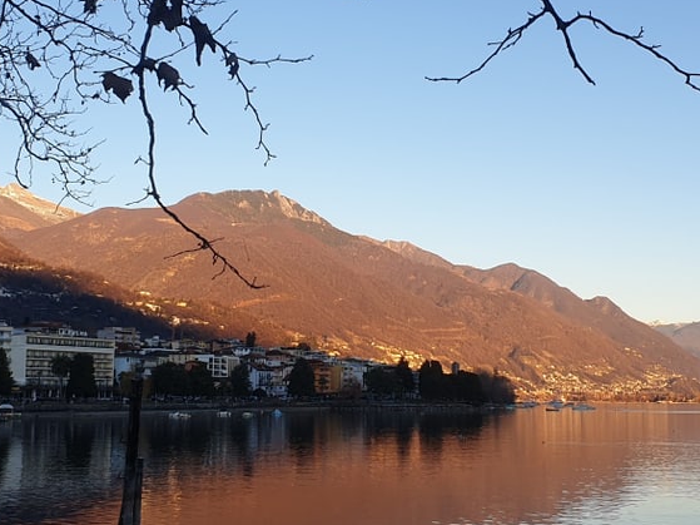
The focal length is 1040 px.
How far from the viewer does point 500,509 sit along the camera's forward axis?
41.4 meters

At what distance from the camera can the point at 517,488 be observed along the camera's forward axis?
5054cm

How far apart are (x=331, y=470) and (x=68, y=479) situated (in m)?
15.2

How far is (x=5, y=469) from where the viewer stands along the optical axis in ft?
182

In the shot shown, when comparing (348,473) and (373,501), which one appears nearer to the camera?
(373,501)

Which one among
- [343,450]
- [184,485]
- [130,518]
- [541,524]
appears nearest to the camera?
[130,518]

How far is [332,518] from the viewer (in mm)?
38538

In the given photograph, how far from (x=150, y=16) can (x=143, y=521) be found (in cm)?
3536

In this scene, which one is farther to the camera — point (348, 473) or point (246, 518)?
point (348, 473)

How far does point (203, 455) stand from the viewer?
6951 cm

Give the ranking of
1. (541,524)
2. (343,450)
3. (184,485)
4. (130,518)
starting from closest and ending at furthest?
(130,518)
(541,524)
(184,485)
(343,450)

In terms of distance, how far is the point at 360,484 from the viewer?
169ft

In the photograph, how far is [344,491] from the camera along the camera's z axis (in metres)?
47.8

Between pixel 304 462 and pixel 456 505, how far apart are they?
917 inches

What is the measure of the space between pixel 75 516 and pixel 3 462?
2334 cm

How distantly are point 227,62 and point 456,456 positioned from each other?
2785 inches

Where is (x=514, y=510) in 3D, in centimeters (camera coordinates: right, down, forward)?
(648, 979, 4098)

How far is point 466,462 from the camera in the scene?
66.6m

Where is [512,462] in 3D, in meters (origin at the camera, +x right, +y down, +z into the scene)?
(10.59, 13.03, 67.52)

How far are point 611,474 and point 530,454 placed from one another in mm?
17417

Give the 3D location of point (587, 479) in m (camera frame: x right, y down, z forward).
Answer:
(13.01, 11.84, 56.69)

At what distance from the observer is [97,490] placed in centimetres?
4659

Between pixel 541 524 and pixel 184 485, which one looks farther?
pixel 184 485
